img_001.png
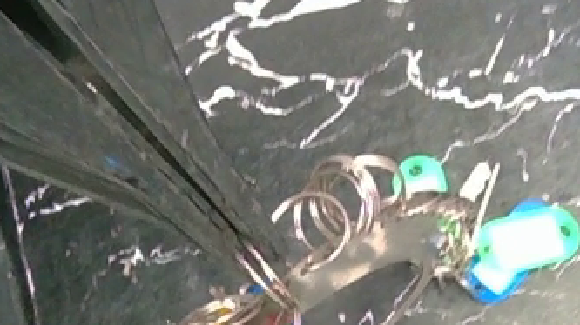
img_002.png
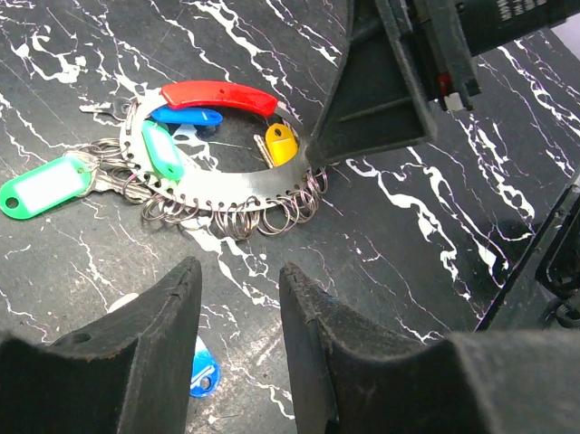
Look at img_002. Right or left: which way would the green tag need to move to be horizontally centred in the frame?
right
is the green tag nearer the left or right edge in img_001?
right
